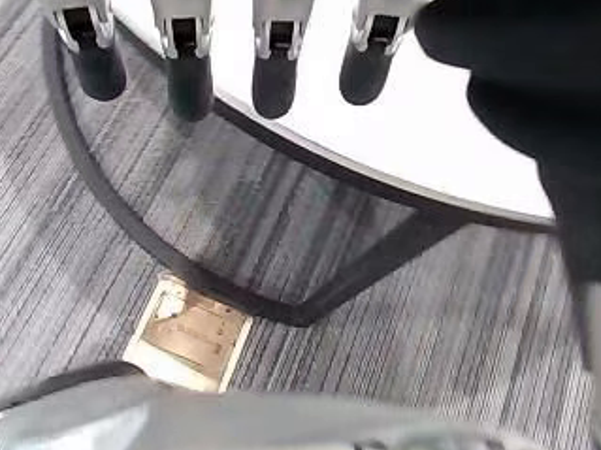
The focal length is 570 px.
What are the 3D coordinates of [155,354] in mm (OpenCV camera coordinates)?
(-135, 121, 516)

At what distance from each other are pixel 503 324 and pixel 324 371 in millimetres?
202

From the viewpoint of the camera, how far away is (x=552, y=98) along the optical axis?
2.45 inches

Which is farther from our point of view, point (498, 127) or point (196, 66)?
point (196, 66)

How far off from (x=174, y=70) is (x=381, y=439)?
0.391 ft

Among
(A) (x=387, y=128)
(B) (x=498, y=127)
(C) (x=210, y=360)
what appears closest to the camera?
(B) (x=498, y=127)

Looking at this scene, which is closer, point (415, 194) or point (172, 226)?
point (415, 194)

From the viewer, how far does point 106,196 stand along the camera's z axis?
0.555m

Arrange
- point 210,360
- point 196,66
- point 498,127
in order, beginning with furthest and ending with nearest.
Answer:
point 210,360 > point 196,66 > point 498,127

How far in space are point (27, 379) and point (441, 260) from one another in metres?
0.426

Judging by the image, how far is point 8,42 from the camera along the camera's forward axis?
1.929 feet

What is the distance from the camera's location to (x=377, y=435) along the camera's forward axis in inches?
5.23

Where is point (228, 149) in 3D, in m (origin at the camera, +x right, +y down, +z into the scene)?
(-0.076, -0.080, 0.601)

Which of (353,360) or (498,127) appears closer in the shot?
(498,127)

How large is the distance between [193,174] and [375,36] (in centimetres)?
44.9

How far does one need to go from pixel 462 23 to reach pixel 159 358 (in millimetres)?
498

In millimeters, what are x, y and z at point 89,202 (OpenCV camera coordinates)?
(-210, -23, 549)

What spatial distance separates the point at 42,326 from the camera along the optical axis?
1.647ft

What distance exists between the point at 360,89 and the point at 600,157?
4.67 inches

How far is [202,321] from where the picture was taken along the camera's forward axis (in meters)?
0.536

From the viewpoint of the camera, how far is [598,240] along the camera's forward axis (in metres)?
0.070

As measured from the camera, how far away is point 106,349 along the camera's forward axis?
508mm

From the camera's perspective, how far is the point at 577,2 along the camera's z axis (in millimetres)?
54
